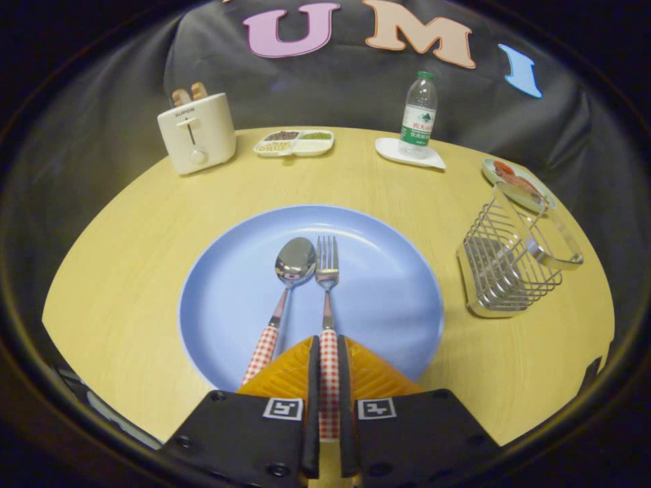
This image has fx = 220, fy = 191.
[request] how far apart the spoon seen at (291,270) and the fork seen at (328,268)
I need it in cm.
[reply] About 3.4 cm.
[request] Quick one: depth of the blue plate seen at (383,299) (cm)?
[reply] Approximately 17.7 cm.
[request] Given the cream toaster seen at (197,131) and the fork seen at (328,268), return the one farther from the camera.
[reply] The cream toaster sits farther back.
